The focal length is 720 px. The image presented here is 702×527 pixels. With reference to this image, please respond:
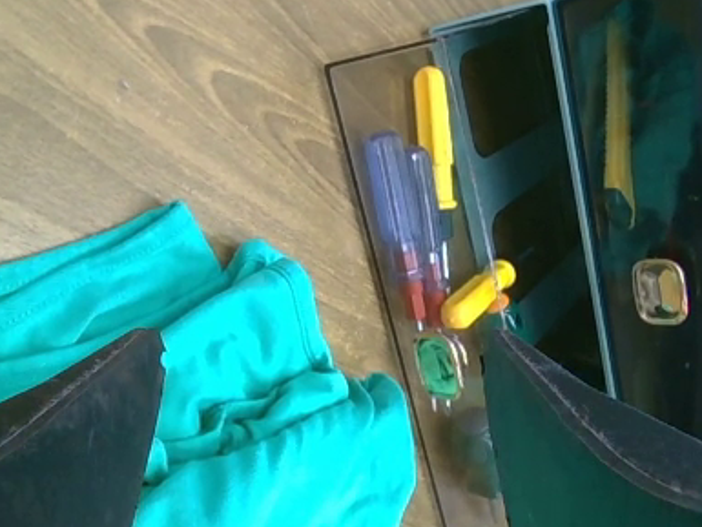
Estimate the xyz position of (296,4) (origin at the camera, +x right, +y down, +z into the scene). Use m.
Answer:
(-0.027, -0.128, 0.350)

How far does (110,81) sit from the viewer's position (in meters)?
0.275

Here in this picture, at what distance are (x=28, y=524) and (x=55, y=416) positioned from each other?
0.047ft

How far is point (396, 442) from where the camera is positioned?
0.320m

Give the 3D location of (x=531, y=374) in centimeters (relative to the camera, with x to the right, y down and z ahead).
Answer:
(2.9, 1.8, 11.6)

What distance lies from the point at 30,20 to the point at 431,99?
8.75 inches

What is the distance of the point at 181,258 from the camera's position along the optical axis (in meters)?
0.290

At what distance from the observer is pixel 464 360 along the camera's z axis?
0.381m

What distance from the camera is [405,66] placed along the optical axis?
0.406 m

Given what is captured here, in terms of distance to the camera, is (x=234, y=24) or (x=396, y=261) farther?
(x=396, y=261)

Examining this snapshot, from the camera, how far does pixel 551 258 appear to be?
0.545 meters

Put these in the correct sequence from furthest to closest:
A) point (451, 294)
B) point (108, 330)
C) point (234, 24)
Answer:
1. point (451, 294)
2. point (234, 24)
3. point (108, 330)

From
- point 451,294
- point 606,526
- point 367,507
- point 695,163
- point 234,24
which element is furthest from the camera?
point 451,294

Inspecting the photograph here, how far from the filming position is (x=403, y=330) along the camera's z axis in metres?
0.405

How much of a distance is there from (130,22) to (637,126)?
26.1cm

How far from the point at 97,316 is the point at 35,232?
38 mm

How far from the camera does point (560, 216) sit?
0.555 m

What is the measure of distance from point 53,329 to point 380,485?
0.149 m

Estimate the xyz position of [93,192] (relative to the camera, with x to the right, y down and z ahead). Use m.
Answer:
(-0.098, -0.027, 0.270)

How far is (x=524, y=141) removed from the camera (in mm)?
512

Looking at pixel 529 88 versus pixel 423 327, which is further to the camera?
pixel 529 88

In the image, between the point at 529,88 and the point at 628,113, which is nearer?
the point at 628,113

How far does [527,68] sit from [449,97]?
111 millimetres
